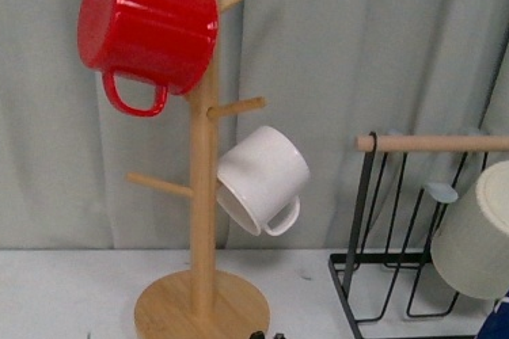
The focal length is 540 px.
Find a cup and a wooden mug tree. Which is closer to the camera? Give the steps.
Cup: at (148, 26), depth ≈ 32.1 cm
Wooden mug tree: at (197, 313), depth ≈ 49.4 cm
Compare the depths: 32.1 < 49.4
Answer: cup
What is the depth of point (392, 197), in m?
0.537
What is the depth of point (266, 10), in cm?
42.9
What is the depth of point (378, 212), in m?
0.549
